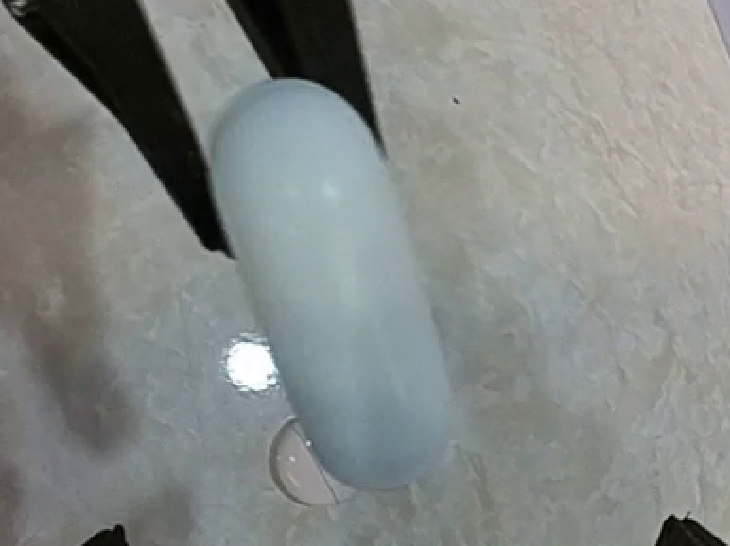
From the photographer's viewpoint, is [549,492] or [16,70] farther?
[549,492]

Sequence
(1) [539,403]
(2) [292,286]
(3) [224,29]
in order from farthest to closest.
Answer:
1. (1) [539,403]
2. (3) [224,29]
3. (2) [292,286]

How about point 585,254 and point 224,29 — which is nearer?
point 224,29

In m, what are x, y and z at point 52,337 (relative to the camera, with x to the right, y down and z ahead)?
(-0.156, 0.033, 0.297)

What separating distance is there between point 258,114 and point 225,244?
24 mm

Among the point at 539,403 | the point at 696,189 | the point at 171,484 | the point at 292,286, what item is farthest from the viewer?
the point at 696,189

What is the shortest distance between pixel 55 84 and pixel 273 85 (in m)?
0.290

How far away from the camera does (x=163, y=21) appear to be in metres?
0.347

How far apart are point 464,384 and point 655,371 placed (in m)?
0.161

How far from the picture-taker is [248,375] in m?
0.330

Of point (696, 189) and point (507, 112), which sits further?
point (696, 189)

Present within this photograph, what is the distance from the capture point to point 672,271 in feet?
1.488

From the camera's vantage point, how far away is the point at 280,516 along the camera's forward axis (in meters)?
0.321

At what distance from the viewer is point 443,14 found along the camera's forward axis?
42.0cm

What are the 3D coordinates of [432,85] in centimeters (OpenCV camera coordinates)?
(4.3, -12.1, 40.5)

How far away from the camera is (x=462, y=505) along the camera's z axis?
0.358 metres

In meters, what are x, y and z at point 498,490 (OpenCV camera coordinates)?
(0.079, 0.131, 0.368)

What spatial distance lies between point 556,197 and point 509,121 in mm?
61

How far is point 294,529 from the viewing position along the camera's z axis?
32.2 cm

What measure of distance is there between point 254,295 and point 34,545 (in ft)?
0.893

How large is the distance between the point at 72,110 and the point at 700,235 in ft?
1.512

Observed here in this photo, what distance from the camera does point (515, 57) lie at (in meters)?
0.436

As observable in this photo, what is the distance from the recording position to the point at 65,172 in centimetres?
31.3
